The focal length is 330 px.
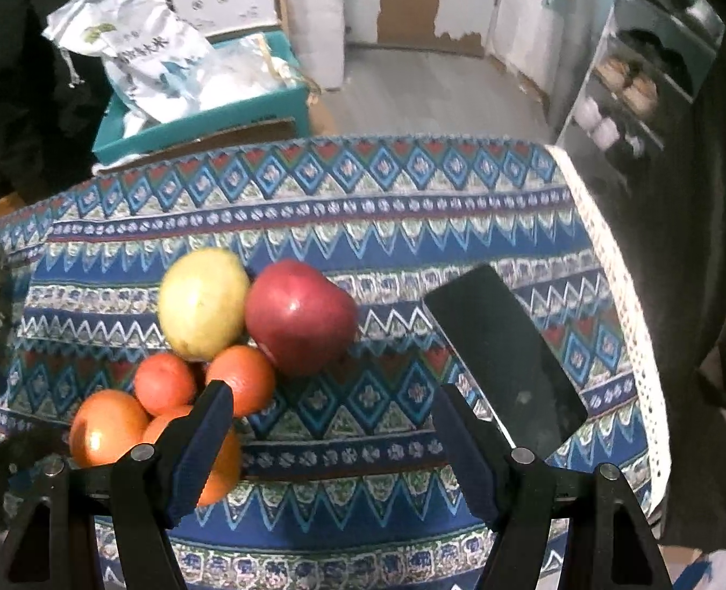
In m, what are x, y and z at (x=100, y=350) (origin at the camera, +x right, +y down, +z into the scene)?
(-0.220, 0.047, 0.213)

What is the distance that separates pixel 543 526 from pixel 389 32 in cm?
173.7

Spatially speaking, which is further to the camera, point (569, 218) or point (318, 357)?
point (569, 218)

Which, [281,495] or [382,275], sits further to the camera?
[382,275]

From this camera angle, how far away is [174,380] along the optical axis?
0.604ft

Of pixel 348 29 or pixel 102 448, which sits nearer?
pixel 102 448

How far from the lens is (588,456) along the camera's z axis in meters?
0.197

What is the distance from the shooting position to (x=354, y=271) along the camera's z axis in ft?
0.898

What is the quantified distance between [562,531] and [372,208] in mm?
317

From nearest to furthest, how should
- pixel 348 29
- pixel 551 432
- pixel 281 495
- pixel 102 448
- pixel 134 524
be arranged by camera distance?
pixel 134 524
pixel 102 448
pixel 281 495
pixel 551 432
pixel 348 29

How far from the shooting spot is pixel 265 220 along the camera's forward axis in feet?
0.932

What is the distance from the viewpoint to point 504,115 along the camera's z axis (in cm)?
106.0

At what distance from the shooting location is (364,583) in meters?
0.142

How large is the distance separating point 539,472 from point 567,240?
287 mm

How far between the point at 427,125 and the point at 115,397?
3.534 ft

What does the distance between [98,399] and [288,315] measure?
0.455ft

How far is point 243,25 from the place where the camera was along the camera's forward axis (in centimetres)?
49.2

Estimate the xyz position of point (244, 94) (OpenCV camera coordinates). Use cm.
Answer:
(-17.4, -31.0, 42.0)

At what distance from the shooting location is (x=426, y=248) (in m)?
0.286

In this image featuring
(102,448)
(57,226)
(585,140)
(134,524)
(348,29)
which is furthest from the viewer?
(348,29)

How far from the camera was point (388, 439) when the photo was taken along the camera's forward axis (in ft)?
0.694

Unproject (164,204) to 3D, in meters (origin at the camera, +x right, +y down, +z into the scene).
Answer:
(-0.195, -0.093, 0.280)

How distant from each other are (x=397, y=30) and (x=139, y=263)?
159.5cm
